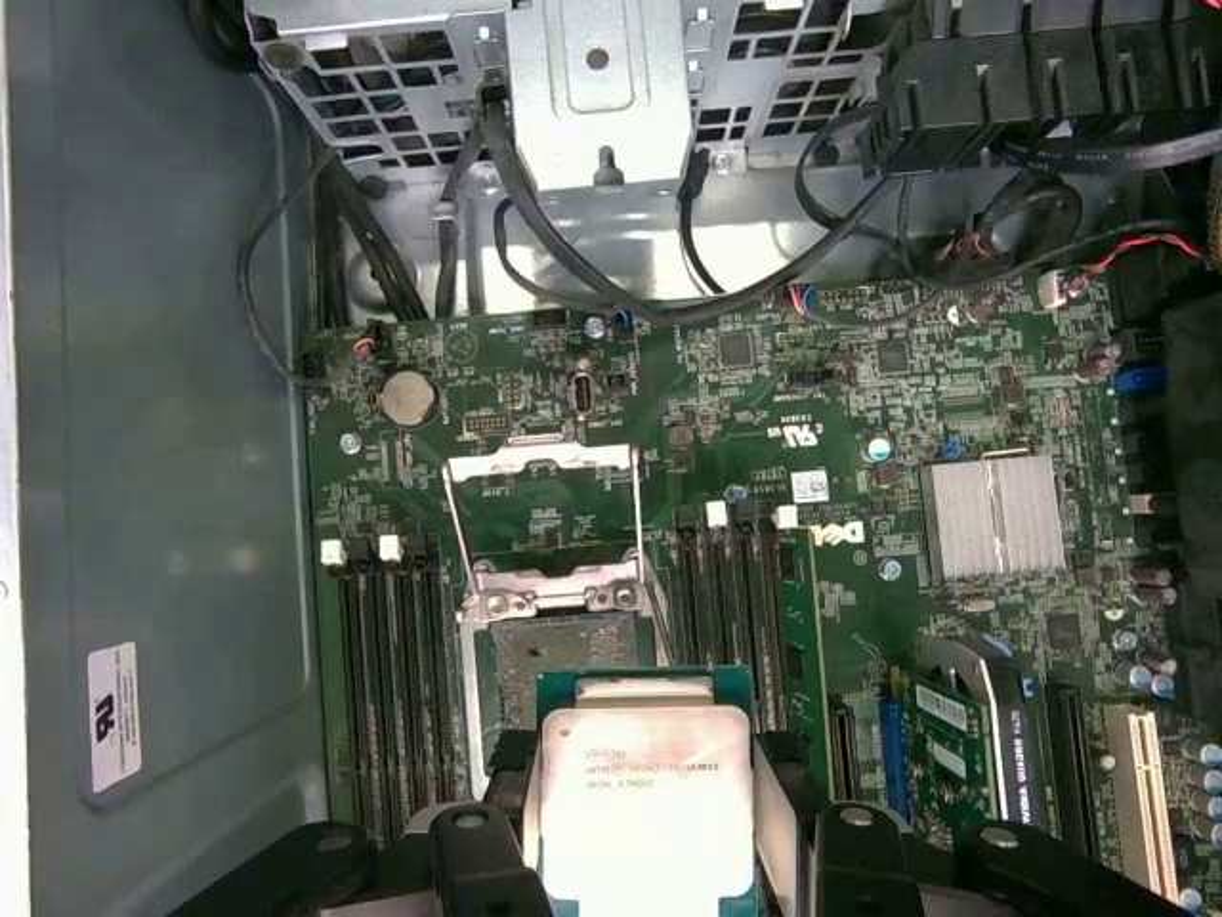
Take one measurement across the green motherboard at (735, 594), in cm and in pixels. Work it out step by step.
Physical span ≈ 29.6 cm
Edge pixels: (321, 621), (1127, 570)
Span in the image = sqrt((1127 - 321)^2 + (621 - 570)^2) = 808 px
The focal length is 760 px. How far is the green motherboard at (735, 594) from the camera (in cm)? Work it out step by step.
Distance = focal length * physical span / span in the image = 760 * 29.6 / 808 = 27.8 cm
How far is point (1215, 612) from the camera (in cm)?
25.0
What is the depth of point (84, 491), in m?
0.163
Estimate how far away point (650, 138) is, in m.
0.205
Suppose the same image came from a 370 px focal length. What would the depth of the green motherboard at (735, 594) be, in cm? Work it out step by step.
Distance = focal length * physical span / span in the image = 370 * 29.6 / 808 = 13.6 cm
